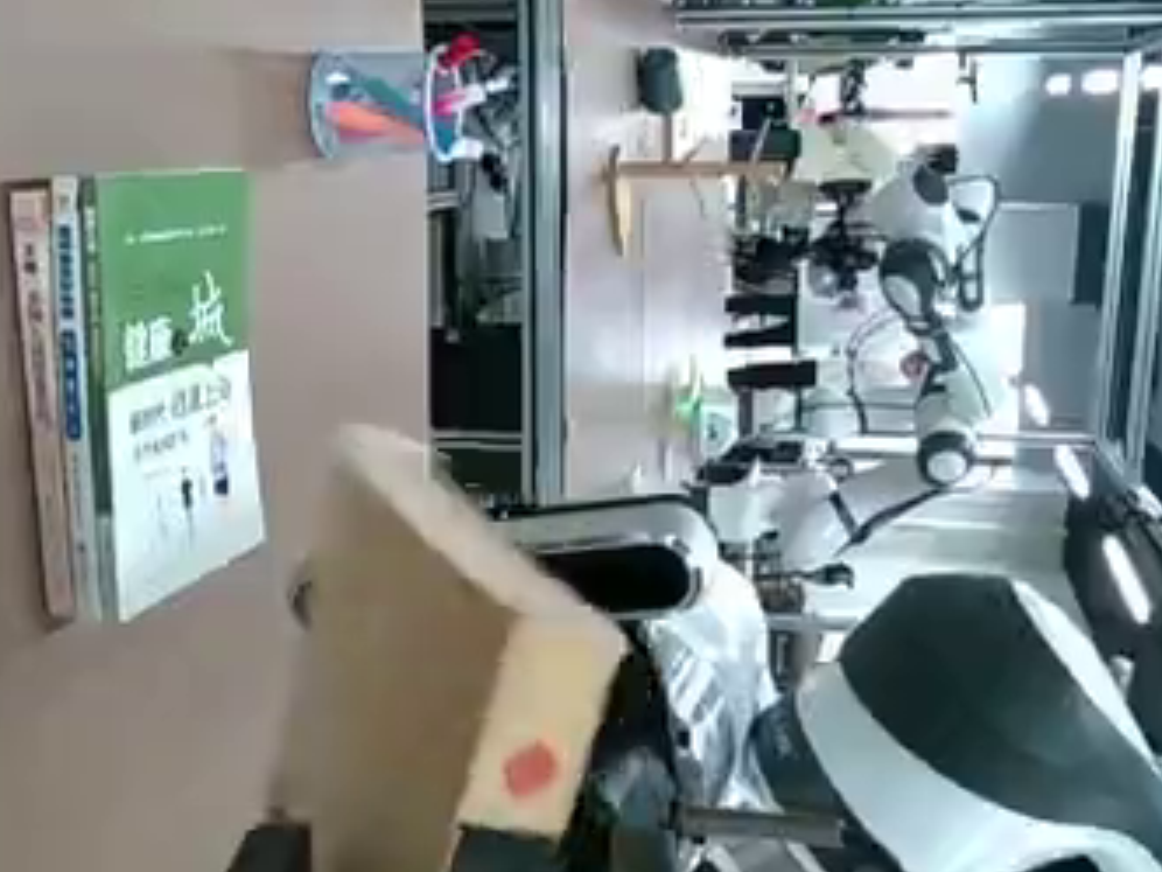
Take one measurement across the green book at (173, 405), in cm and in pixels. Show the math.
Physical size ~ 23.6 cm
Opposite edges: (162, 173), (183, 585)
Apparent size = sqrt((183 - 162)**2 + (585 - 173)**2) = 413 px
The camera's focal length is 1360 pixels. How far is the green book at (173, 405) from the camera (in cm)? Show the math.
Distance = focal length * physical size / apparent size = 1360 * 23.6 / 413 = 77.7 cm
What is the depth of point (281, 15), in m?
0.993
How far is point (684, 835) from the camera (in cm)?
28.2
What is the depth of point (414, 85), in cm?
110.8
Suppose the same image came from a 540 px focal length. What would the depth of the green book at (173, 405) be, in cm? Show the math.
Distance = focal length * physical size / apparent size = 540 * 23.6 / 413 = 30.9 cm
